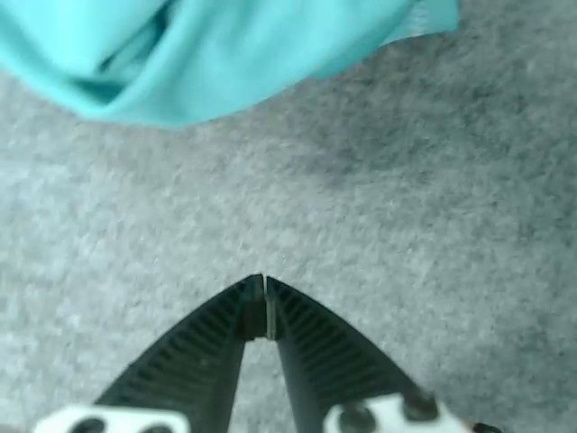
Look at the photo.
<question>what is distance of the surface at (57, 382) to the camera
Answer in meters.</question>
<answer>0.215 meters</answer>
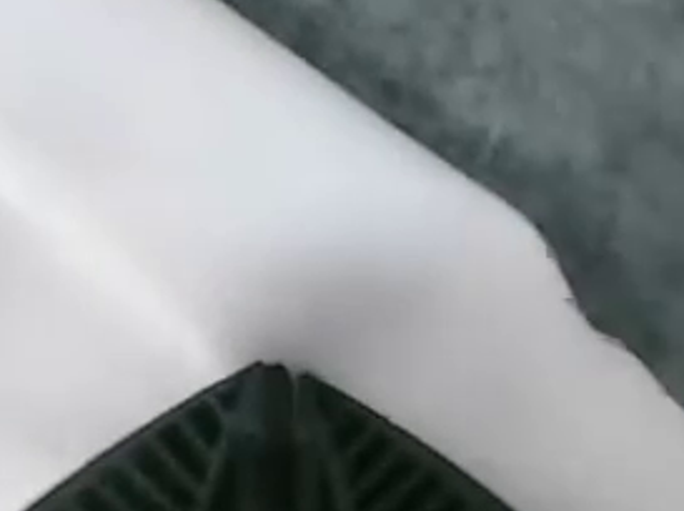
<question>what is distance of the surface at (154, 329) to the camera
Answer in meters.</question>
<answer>0.119 meters</answer>
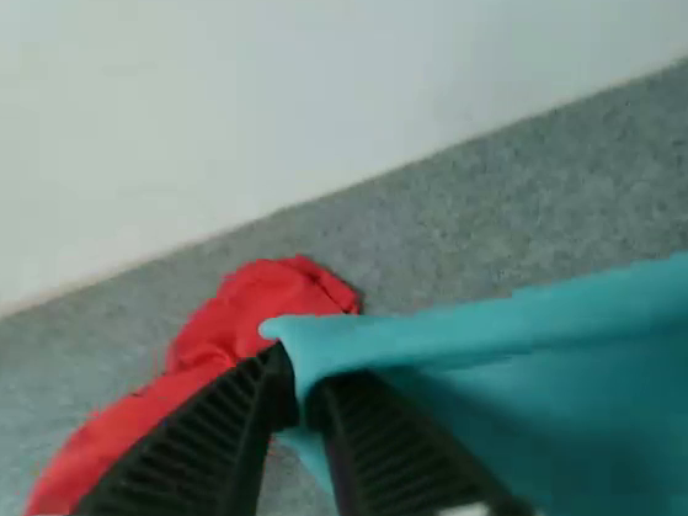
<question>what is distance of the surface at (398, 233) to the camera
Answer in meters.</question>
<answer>0.502 meters</answer>
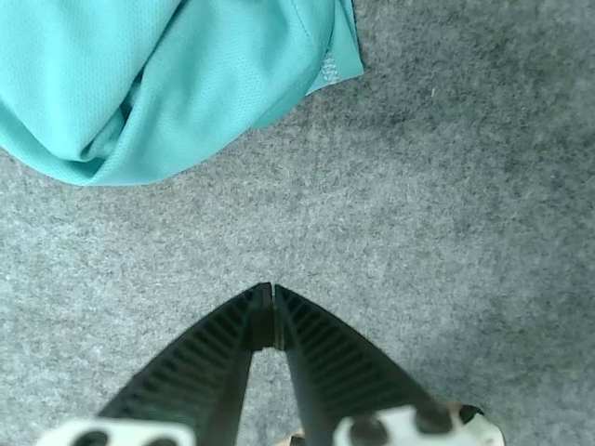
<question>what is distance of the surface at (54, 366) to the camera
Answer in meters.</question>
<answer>0.252 meters</answer>
